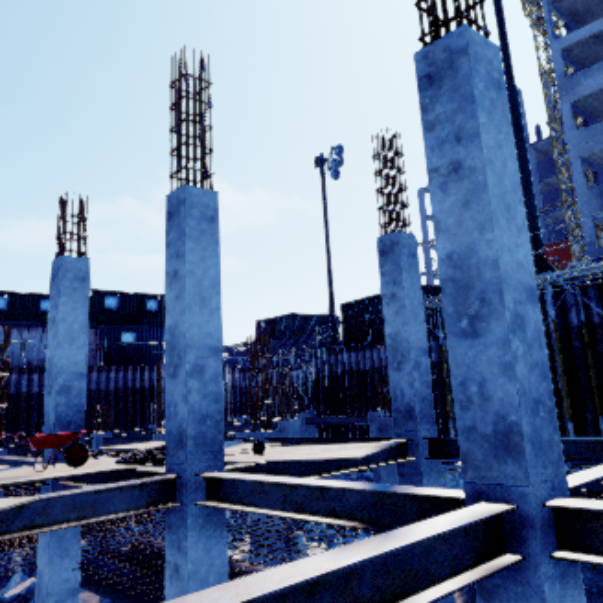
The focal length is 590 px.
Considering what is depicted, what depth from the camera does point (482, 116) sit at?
506cm

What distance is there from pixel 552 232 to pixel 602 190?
108ft

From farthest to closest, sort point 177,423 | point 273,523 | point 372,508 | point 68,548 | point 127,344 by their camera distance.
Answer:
point 127,344
point 273,523
point 68,548
point 177,423
point 372,508

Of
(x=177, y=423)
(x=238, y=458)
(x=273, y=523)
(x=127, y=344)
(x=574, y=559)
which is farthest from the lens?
(x=127, y=344)

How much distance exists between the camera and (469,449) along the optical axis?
495 cm

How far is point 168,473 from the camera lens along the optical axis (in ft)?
28.2

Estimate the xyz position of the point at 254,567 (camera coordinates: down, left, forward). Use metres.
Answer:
(4.76, 0.82, 11.25)

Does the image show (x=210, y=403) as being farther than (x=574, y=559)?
Yes

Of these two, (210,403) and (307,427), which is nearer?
(210,403)

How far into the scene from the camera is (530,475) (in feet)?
15.0

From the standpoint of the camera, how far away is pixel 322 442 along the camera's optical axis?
1388cm

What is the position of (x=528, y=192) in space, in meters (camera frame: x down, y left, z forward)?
(-3.00, -6.15, 15.41)

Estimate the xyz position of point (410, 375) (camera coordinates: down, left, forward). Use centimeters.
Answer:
(142, -218, 1169)

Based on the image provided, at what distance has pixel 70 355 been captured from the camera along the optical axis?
40.8 ft

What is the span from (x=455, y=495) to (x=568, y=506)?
1.05 metres

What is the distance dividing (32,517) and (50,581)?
17.8 ft

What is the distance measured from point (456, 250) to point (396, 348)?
23.1ft

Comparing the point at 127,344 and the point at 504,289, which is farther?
the point at 127,344

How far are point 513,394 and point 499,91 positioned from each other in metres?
2.83

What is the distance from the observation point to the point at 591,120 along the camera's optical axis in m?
41.0

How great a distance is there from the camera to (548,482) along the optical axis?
4.72m

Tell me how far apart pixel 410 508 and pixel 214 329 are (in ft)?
13.7

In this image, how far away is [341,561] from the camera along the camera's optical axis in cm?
347
